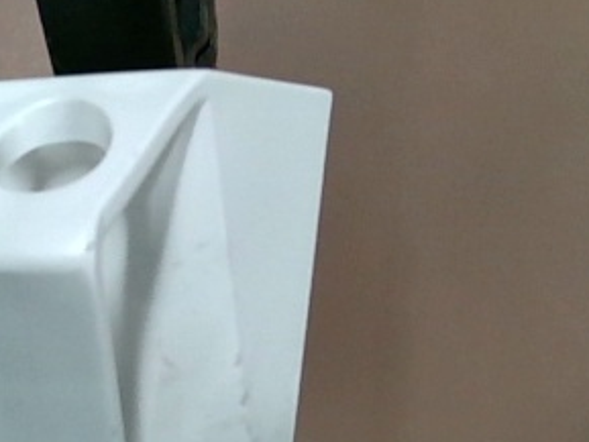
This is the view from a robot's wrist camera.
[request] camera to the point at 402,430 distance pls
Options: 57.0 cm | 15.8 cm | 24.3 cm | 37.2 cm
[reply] 57.0 cm
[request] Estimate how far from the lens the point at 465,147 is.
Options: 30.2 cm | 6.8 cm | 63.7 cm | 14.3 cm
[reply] 63.7 cm
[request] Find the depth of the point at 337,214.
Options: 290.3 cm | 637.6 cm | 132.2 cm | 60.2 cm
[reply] 60.2 cm
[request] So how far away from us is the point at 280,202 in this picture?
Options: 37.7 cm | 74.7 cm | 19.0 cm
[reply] 19.0 cm
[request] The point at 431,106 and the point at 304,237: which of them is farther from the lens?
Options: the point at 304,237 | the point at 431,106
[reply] the point at 431,106
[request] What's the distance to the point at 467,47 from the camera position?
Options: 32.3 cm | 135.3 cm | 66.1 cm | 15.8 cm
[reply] 66.1 cm
